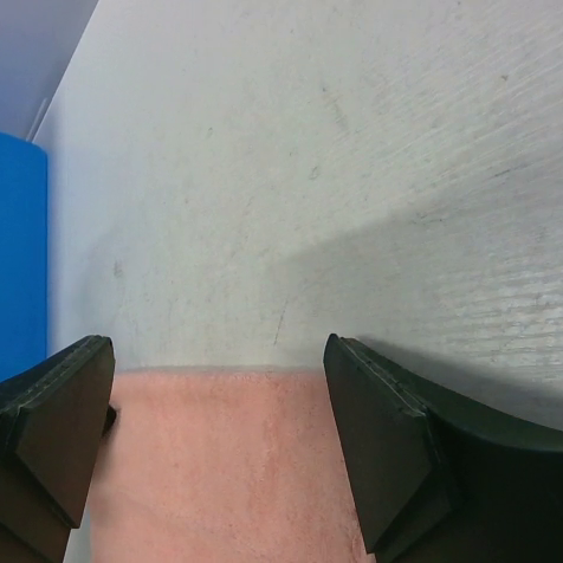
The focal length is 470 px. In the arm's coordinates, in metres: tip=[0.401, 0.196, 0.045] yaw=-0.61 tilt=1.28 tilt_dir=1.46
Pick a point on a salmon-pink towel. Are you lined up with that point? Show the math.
Salmon-pink towel: pixel (220, 472)
Going straight down, the gripper lands at: (306, 342)
Error right in the image ≈ -0.058 m
Error up in the image ≈ -0.059 m
Image right, in the arm's axes = (cos(yaw), sin(yaw)) = (cos(-0.61), sin(-0.61)) = (0.820, -0.573)
Image up, in the arm's axes = (-sin(yaw), cos(yaw)) = (0.573, 0.820)
Move = error right × image right + error up × image up = -0.058 × (0.820, -0.573) + (-0.059) × (0.573, 0.820) = (-0.081, -0.015) m
Target = tip + move = (0.401, 0.196) + (-0.081, -0.015) = (0.320, 0.181) m
Distance to move = √((-0.081)² + (-0.015)²) = 0.082 m
Lined up (within 0.02 m)? 0.082 ≥ 0.02, so no
